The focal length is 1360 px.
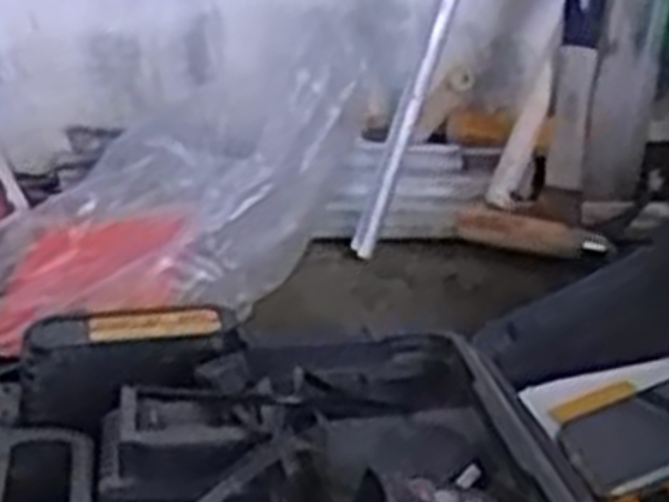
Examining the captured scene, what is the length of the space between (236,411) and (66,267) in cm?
34.4

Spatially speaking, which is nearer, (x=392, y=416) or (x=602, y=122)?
(x=392, y=416)

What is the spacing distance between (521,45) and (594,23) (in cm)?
14.0

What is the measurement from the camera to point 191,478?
593mm

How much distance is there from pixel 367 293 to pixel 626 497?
0.39 meters

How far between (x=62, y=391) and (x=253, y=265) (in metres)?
0.24

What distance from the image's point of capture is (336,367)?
0.79 m

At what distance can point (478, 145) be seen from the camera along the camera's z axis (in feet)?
3.87

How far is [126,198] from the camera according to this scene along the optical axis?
0.97m

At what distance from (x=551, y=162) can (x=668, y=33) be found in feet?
0.50

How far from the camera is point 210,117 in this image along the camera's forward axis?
1.01 meters

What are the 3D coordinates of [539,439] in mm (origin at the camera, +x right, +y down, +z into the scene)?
(101, 93, 665)

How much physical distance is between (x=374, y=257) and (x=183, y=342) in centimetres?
34.4

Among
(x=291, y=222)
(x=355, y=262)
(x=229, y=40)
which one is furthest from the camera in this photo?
(x=229, y=40)

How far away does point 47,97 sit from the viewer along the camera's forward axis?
1.19 meters

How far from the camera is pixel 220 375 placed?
670 millimetres

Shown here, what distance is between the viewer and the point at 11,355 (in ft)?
2.96

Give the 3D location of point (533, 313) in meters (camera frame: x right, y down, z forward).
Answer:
(0.123, 0.039, 0.831)

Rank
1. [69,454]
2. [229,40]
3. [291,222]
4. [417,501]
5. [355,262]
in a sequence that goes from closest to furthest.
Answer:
[417,501] < [69,454] < [291,222] < [355,262] < [229,40]

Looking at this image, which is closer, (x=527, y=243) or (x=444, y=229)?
(x=527, y=243)

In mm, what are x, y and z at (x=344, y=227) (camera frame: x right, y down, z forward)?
(9, -18, 1088)

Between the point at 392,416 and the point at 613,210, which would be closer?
the point at 392,416

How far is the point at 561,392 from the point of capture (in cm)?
76.8
